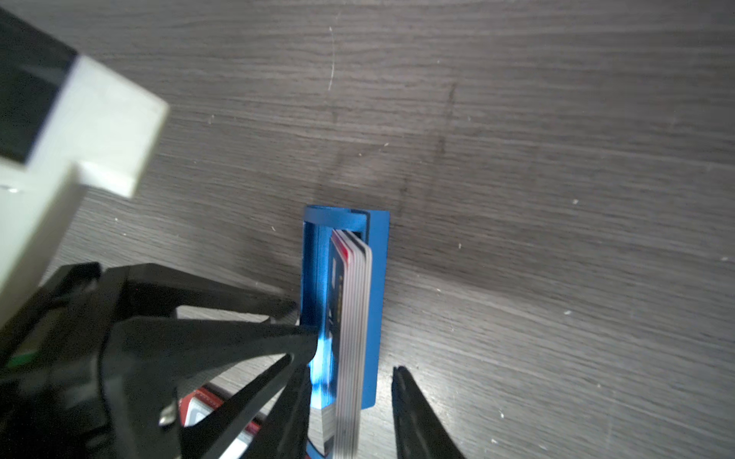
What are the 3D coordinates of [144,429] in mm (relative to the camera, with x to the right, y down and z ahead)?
(-63, 56, 77)

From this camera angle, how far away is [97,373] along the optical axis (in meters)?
0.073

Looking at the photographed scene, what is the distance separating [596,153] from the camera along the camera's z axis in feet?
0.356

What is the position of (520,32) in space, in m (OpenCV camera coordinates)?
(0.073, -0.082, 0.113)

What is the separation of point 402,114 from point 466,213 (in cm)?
5.6

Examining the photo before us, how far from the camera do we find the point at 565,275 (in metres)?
0.116

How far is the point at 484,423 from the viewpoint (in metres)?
0.132

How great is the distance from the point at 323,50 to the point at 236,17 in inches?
2.40

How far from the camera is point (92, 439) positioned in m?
0.072

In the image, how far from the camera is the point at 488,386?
0.130m

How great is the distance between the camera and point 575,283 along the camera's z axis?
0.115 metres

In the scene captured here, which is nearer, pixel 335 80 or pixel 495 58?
pixel 495 58

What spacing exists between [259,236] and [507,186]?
0.138m

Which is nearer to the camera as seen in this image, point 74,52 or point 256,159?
point 74,52

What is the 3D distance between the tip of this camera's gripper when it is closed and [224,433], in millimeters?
57

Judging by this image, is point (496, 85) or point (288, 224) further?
point (288, 224)

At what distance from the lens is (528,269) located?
12.0 cm

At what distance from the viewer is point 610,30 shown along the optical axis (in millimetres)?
104

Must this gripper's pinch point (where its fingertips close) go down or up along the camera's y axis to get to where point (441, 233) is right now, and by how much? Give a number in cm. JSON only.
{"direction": "up", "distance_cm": 4.9}

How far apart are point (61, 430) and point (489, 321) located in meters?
0.158

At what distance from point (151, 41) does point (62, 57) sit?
0.148m

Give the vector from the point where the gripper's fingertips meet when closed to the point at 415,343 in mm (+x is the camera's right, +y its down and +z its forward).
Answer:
(34, 6, 44)

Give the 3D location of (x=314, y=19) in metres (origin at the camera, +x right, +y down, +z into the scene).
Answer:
(-0.021, -0.106, 0.138)

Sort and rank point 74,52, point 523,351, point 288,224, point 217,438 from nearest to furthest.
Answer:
point 74,52, point 217,438, point 523,351, point 288,224

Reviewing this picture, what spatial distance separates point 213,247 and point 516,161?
181mm

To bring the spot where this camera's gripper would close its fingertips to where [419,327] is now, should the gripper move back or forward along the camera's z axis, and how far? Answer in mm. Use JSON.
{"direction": "forward", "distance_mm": 43}

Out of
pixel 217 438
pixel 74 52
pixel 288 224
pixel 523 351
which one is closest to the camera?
pixel 74 52
